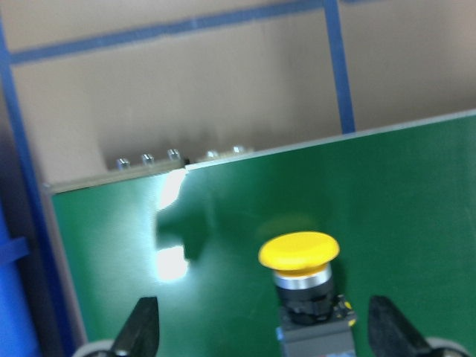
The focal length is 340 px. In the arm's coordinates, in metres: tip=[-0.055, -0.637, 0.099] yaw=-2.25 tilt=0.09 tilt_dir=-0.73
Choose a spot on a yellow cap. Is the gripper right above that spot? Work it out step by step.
Yellow cap: pixel (298, 253)
Where the gripper would land: (262, 279)
Error right in the picture ≈ 0.019 m
Error up in the picture ≈ 0.018 m
Picture right, in the arm's axes = (cos(yaw), sin(yaw)) = (cos(-2.25), sin(-2.25)) = (-0.628, -0.778)
Picture up, in the arm's axes = (-sin(yaw), cos(yaw)) = (0.778, -0.628)
Move = error right · picture right + error up · picture up = 0.019 · (-0.628, -0.778) + 0.018 · (0.778, -0.628) = (0.002, -0.026) m
Target = tip + move = (-0.055, -0.637) + (0.002, -0.026) = (-0.053, -0.663) m
Length of the move = √(0.002² + (-0.026)²) = 0.026 m
Lined up (within 0.02 m)? 0.026 ≥ 0.02, so no
